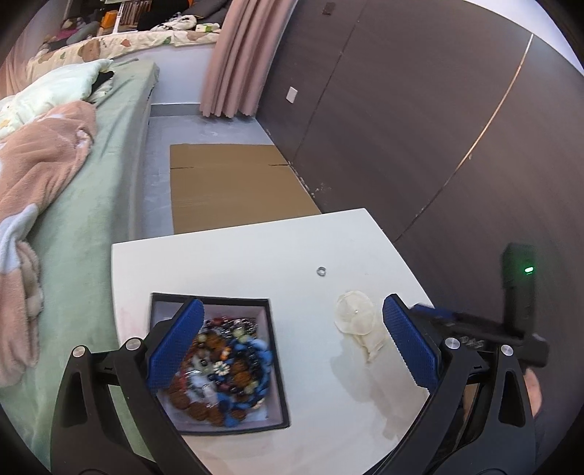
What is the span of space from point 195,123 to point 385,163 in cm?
127.9

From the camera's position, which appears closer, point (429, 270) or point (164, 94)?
point (429, 270)

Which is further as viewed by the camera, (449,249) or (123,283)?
(449,249)

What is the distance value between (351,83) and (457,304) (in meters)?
0.976

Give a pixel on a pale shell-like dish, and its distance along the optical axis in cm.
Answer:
(355, 317), 27.7 cm

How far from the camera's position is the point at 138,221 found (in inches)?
20.78

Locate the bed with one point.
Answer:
(91, 219)

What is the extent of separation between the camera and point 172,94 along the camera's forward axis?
1.199 m

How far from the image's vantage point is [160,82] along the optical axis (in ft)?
3.498

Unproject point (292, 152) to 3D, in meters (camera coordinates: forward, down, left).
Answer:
(1.271, -0.485, -0.001)

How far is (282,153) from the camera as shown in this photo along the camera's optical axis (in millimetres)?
1364

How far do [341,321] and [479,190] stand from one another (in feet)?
1.917

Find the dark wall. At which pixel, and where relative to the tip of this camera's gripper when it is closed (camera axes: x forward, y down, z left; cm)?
[420, 128], offset (48.1, -39.6, -43.6)

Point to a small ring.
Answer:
[321, 271]

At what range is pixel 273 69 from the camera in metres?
1.310

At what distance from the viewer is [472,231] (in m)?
0.516

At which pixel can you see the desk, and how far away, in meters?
(256, 256), 0.290 meters

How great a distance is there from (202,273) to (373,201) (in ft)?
2.480

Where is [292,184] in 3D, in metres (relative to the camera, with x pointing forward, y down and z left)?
(1.200, -0.272, -0.003)

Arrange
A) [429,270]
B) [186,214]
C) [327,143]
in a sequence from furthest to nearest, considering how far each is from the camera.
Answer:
[327,143], [186,214], [429,270]

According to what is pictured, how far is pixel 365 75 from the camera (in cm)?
73.5

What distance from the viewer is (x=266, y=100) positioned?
1447 mm

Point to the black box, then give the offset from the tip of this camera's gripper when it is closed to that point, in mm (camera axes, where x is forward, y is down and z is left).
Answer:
[219,362], offset (36, 77, 63)
